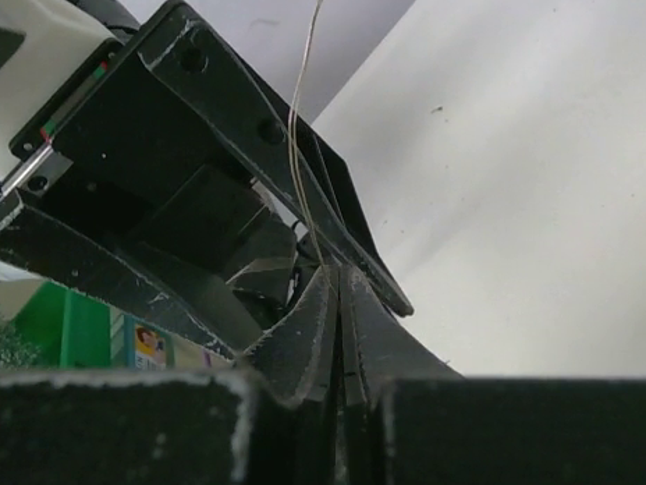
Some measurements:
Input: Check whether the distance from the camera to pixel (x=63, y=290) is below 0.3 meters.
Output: Nope
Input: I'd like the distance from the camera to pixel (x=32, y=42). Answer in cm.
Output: 15.7 centimeters
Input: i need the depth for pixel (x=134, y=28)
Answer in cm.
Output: 24.0 centimeters
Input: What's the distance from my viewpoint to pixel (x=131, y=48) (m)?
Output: 0.163 meters
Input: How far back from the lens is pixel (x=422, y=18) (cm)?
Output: 64.6 centimeters
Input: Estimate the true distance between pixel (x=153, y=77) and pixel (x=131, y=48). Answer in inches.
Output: 0.5 inches
